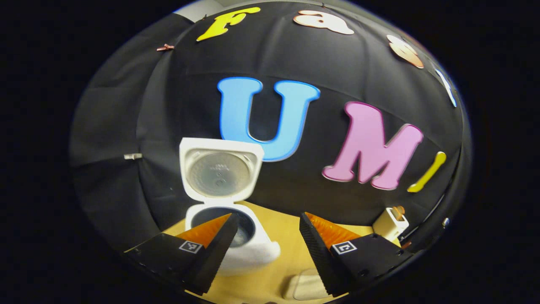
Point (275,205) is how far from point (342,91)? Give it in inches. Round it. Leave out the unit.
23
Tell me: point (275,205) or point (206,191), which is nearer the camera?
point (206,191)
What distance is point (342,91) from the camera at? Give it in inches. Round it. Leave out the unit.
12
